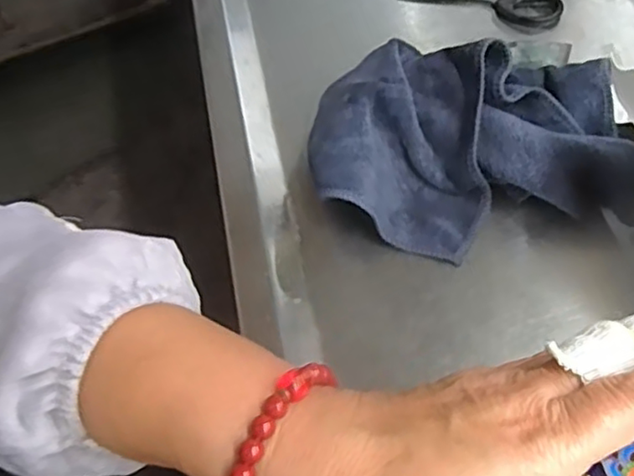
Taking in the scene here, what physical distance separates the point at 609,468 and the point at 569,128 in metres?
0.27

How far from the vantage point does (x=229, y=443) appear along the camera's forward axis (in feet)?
0.69

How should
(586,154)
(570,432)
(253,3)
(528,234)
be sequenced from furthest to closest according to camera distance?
1. (253,3)
2. (528,234)
3. (586,154)
4. (570,432)

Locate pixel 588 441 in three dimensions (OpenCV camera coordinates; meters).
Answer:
(0.082, 0.062, 0.181)

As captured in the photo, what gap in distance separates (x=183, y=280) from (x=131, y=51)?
1.41 metres

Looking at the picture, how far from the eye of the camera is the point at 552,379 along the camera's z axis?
0.669ft

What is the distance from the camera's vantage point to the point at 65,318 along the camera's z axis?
239 millimetres

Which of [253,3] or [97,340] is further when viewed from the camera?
[253,3]

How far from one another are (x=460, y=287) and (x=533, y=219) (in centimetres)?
7.2

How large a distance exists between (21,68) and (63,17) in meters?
0.18

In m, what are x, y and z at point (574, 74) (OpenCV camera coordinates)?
(0.175, -0.112, 0.414)

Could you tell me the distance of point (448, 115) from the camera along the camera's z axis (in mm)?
416

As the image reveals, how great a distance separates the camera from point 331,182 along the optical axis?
0.40 meters

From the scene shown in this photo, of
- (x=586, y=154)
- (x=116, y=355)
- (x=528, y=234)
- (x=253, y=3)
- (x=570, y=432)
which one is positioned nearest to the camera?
(x=570, y=432)

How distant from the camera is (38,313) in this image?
0.774 feet

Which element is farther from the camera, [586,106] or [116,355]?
[586,106]

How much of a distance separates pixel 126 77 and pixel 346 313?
1360 millimetres

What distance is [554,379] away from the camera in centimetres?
20.4

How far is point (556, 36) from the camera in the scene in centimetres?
49.0

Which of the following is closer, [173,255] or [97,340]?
[97,340]

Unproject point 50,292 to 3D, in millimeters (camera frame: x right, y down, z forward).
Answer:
(-89, 19, 239)

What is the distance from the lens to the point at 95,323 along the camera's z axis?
243mm

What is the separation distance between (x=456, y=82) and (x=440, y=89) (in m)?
0.01
